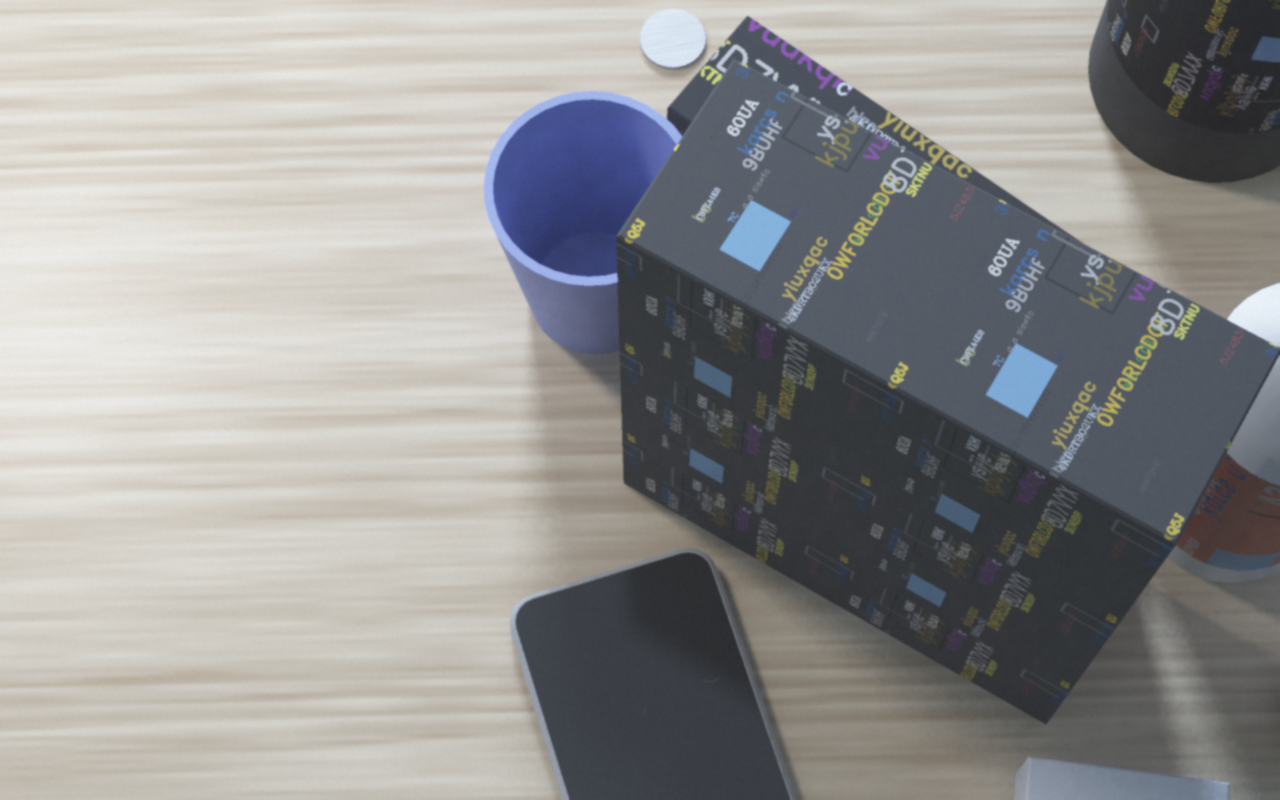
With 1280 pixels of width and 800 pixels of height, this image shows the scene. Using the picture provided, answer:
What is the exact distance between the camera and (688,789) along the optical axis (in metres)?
0.78

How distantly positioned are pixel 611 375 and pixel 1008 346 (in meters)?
0.25

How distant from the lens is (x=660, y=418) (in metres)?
0.74

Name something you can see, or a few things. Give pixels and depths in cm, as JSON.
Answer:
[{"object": "cup", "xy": [573, 206], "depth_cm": 83.6}]

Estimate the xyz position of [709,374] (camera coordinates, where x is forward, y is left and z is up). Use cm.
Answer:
(68.1, -2.0, 0.7)

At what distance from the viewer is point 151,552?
81.7cm

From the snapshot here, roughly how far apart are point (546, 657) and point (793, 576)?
8.8cm

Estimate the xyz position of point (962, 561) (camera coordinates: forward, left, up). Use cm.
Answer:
(69.9, -9.5, -4.7)

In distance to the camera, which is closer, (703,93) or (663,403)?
(663,403)

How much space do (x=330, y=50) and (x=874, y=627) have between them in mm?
294

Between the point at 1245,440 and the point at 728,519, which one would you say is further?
the point at 728,519

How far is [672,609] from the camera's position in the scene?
80.1 centimetres

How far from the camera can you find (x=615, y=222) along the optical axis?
2.774ft

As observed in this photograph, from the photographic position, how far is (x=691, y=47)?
2.893 ft

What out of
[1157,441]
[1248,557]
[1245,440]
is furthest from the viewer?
[1248,557]

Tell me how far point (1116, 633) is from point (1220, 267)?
0.14 meters

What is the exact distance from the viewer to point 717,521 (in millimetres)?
801

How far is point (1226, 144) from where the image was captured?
2.740ft
